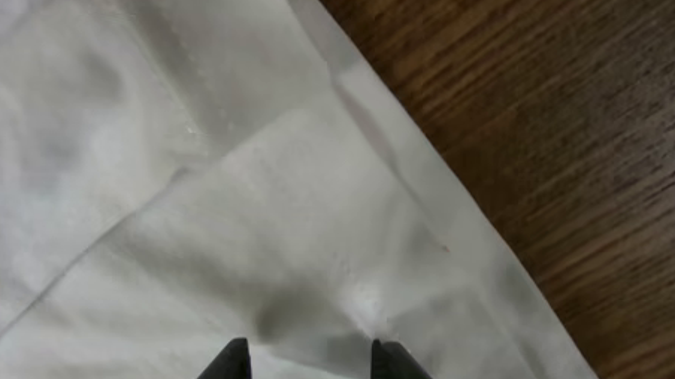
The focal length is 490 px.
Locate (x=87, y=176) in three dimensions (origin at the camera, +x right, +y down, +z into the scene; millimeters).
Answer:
(-54, -3, 102)

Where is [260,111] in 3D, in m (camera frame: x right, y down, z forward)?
(-0.015, -0.015, 0.094)

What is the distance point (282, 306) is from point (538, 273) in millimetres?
54

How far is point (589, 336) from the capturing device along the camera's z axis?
10.2 centimetres

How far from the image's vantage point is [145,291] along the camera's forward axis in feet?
0.36

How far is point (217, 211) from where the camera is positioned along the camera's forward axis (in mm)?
101

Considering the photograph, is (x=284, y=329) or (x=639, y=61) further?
(x=284, y=329)

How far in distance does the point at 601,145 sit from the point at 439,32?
0.120ft

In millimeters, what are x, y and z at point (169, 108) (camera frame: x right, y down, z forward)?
(-34, -16, 96)

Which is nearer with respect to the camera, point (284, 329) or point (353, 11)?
point (353, 11)

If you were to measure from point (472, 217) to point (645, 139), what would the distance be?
34 mm

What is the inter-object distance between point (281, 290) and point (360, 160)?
3.4 centimetres

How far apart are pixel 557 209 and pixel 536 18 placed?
36mm

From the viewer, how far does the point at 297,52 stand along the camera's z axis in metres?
0.09

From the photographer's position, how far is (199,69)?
0.09 m

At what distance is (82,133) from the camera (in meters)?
0.10

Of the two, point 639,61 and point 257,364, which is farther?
point 257,364

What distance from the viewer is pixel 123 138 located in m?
0.10

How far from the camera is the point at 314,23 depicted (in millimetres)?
89

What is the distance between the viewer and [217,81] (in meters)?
0.09

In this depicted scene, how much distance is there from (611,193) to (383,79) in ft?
0.16
